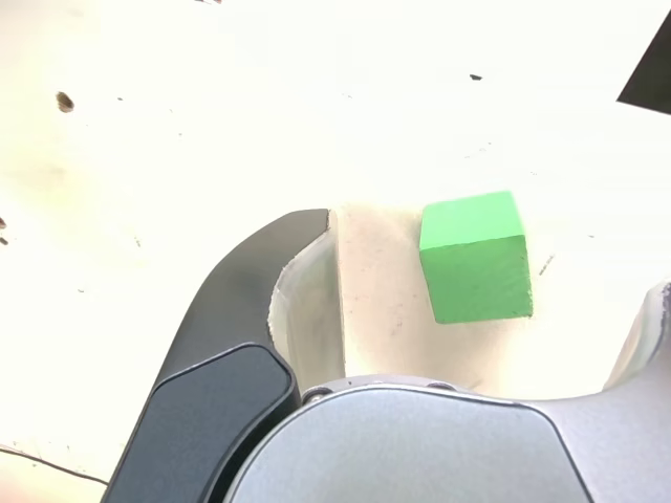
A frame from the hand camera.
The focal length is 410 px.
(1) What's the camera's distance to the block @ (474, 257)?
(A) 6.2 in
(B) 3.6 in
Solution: (A) 6.2 in
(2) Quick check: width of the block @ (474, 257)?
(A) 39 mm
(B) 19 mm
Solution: (A) 39 mm
